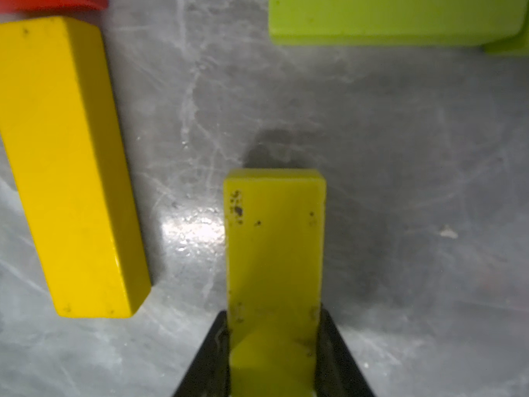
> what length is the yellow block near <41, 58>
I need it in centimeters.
~8.9 cm
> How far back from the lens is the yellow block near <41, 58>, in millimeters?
~71 mm
